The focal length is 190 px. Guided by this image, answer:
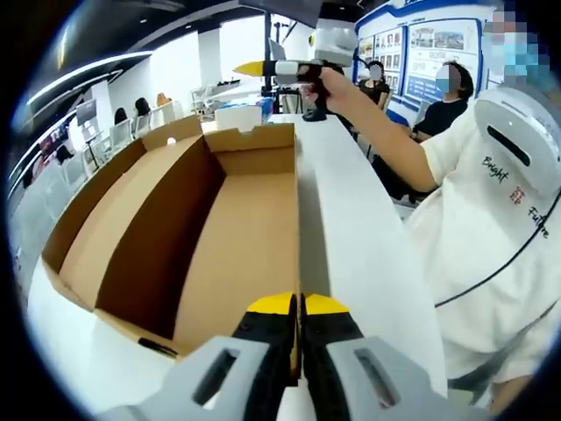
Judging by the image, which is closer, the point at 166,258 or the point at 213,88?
the point at 166,258

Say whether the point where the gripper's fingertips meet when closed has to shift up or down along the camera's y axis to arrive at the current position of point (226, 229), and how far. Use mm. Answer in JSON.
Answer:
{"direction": "up", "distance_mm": 29}

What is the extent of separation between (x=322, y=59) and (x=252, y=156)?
0.201 metres

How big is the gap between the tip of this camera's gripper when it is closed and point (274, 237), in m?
0.101

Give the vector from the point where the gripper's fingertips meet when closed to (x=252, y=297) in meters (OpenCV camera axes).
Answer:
(-0.038, 0.032, 0.039)

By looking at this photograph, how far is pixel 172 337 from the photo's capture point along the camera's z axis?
4.76 inches

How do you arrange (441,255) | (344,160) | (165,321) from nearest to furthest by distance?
(165,321), (441,255), (344,160)

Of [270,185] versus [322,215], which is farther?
[270,185]

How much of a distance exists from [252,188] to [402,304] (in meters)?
0.269

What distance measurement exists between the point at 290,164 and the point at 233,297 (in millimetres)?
230

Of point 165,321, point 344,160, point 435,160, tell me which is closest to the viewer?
point 165,321

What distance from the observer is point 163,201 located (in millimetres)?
171

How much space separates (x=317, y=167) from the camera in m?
0.354

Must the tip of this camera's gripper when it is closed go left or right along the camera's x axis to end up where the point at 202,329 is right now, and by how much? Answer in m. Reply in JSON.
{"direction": "left", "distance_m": 0.084}

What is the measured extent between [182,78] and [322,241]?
5.188 metres

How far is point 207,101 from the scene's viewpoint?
329.5 cm

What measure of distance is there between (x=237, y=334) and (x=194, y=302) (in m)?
0.127

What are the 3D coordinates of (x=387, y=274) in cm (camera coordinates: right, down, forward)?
(10.8, 7.1, 18.6)

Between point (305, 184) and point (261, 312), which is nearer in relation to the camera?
point (261, 312)

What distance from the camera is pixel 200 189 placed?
25.8 cm

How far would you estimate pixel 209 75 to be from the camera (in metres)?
3.168

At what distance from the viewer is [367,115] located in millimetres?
264

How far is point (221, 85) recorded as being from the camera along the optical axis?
323.3cm

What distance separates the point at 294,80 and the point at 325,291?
296 millimetres

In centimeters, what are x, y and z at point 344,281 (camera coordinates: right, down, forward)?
(5.4, 7.4, 18.4)

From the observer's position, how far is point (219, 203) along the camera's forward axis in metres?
0.269

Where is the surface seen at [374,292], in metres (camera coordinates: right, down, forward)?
(0.087, 0.085, 0.172)
